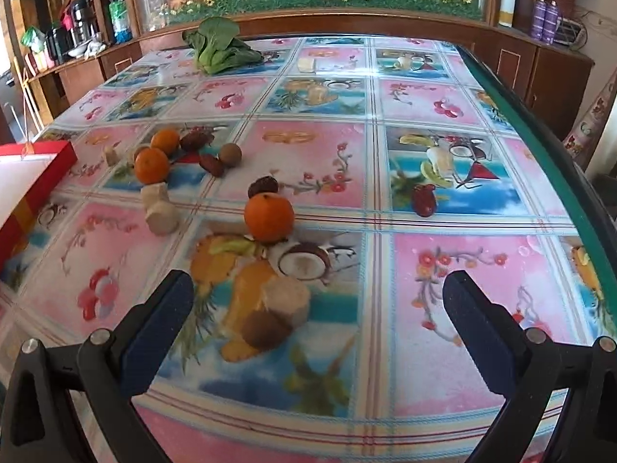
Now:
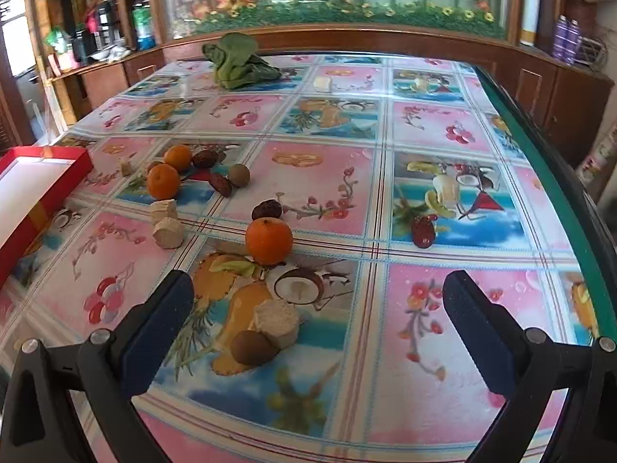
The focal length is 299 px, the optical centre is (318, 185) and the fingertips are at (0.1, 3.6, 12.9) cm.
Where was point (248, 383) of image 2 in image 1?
[261, 368]
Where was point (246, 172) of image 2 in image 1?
[237, 151]
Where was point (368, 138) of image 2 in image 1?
[357, 114]
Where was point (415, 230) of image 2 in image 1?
[416, 200]
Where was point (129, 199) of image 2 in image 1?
[117, 187]
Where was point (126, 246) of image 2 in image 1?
[117, 236]
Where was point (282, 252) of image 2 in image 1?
[284, 227]
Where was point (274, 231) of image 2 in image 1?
[274, 205]
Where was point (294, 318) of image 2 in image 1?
[305, 293]
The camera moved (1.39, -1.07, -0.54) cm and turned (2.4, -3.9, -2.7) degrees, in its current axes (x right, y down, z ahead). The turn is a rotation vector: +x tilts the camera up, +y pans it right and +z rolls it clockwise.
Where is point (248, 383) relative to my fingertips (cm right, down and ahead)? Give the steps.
In image 1: (261, 368)
Lens distortion: too large to triangulate
Depth by eye: about 13.6 cm
Right of the camera: about -3.9 cm
Down from the camera: about 11.0 cm
From the fingertips = (right, down, depth) - fingertips = (-3.9, 11.0, 13.6) - (0.1, 3.6, 12.9) = (-4.0, 7.4, 0.7) cm
Between the fingers? no
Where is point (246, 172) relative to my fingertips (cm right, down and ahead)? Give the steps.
In image 1: (237, 151)
Lens distortion: small
Without the rotation = (237, 151) rotated by (-2.4, 3.9, 2.7) degrees = (260, 161)
Disparity in x = 260 - 246 = 14 px
Pixels from centre = 260 - 318 = -58 px
Depth = (focal length * move right - pixels from centre * move ahead) / disparity = (299 * 1.39 - (-58) * (-0.54)) / 14 = (415.61 - 31.32) / 14 = 384.29 / 14 = 27.4 cm
Right of the camera = (x - centre x) * depth / focal length = (246 - 318) * 27.4 / 299 = -6.6 cm
Down from the camera = (y - centre y) * depth / focal length = (172 - 185) * 27.4 / 299 = -1.2 cm
From the fingertips = (right, down, depth) - fingertips = (-6.6, -1.2, 27.4) - (0.1, 3.6, 12.9) = (-6.7, -4.8, 14.5) cm
Between the fingers? no
